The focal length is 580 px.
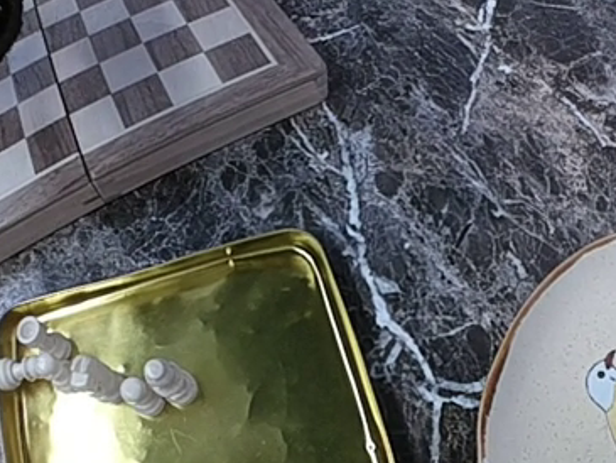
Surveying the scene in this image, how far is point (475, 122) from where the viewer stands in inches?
12.72

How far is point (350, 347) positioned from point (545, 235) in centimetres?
12.0

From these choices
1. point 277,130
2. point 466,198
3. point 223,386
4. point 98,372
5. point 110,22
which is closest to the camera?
point 98,372

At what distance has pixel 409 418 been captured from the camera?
9.81 inches

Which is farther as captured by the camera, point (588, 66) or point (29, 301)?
point (588, 66)

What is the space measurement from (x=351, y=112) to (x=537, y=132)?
0.110 m

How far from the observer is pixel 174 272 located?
0.283m

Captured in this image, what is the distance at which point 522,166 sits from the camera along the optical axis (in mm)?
307

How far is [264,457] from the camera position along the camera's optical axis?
0.797 feet

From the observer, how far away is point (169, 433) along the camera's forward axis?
25.0 cm

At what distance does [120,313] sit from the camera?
27.8cm

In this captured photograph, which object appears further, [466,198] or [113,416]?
[466,198]

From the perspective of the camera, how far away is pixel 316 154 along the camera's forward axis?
318 mm

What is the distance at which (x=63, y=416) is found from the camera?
25.5 centimetres

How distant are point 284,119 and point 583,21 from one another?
22.7 centimetres

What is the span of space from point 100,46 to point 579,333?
0.319 m

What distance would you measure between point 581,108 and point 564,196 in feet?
0.228

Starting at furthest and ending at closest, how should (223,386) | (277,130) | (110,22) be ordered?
(110,22) > (277,130) > (223,386)

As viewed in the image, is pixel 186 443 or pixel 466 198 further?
pixel 466 198

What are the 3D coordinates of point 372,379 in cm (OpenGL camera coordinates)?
(2.9, -6.8, -25.9)

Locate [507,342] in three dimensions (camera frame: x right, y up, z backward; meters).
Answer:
(0.085, -0.047, -0.234)

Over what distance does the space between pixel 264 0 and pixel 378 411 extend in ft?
0.833

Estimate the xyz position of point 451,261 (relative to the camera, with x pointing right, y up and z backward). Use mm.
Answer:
(72, -15, -284)
